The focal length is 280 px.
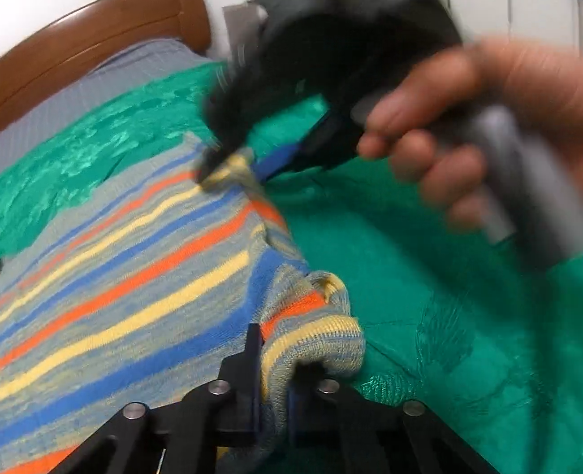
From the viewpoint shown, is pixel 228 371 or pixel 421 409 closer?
pixel 421 409

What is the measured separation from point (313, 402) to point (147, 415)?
0.051 metres

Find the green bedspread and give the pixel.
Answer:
(475, 345)

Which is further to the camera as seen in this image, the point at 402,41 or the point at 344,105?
the point at 344,105

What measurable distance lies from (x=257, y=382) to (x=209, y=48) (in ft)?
6.431

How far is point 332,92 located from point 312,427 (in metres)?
0.137

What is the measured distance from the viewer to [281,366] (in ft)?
0.290

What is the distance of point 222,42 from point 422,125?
195.4cm

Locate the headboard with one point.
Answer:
(66,54)

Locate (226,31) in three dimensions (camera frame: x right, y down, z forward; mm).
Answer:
(-404, -1408, 1467)

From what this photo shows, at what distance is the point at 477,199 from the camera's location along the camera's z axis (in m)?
0.086

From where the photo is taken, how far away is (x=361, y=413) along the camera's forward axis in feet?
0.215

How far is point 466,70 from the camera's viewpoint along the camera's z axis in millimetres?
79

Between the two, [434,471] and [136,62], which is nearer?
[434,471]

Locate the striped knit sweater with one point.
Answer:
[102, 305]

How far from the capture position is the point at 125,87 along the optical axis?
2.648 ft

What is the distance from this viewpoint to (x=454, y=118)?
0.087 meters

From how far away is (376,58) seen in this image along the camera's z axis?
0.105 meters

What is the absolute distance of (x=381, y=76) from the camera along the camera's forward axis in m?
0.106

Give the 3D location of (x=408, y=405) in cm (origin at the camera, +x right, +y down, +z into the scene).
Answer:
(3.6, 4.9, 6.7)
